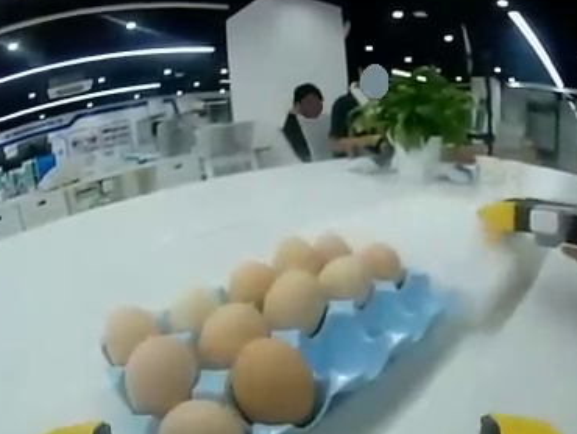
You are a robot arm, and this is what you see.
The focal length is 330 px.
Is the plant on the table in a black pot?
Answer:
No, the plant's pot is white.
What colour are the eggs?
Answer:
The eggs are various shades of light brown.
Judge whether the blue egg tray at (x=370, y=347) lies more than 0.34 m away from the camera. Write 1 for yes and 0 for no.
Answer:
0
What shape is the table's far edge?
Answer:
The table's far edge looks curved.
